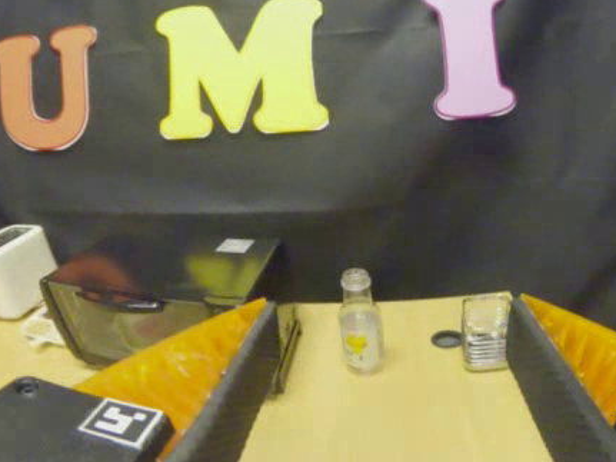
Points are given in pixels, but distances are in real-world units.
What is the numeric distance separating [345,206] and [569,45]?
0.602 meters

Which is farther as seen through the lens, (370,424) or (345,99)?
(345,99)

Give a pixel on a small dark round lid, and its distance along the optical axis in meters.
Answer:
[446, 339], 0.719 meters

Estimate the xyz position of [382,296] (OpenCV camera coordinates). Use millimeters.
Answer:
(155, 165, 980)

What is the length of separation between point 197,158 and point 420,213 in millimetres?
477

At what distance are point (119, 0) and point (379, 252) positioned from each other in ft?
2.752

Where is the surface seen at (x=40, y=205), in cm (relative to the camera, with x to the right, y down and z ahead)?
(-64.1, -2.9, 96.1)

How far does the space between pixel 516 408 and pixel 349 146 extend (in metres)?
0.615

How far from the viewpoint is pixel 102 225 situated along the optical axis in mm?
970

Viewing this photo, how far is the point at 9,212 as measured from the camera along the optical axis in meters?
0.971

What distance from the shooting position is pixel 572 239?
2.877 feet

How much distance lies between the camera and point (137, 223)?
96.9 cm

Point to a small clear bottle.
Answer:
(359,325)

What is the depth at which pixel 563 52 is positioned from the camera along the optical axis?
749mm

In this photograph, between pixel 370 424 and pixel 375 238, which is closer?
pixel 370 424

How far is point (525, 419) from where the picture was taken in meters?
0.512

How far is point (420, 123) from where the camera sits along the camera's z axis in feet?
2.758

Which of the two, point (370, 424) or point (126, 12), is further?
point (126, 12)

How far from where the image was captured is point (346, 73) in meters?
0.834
